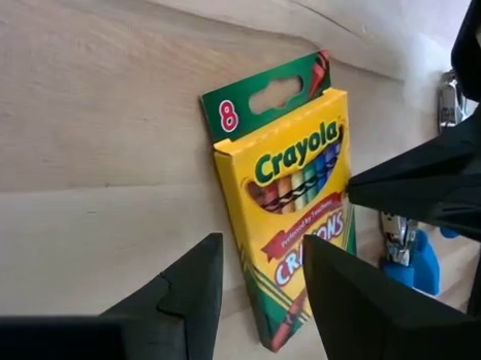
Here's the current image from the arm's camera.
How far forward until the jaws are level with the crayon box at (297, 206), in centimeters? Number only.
3.0
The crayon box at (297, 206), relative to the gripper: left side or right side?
right
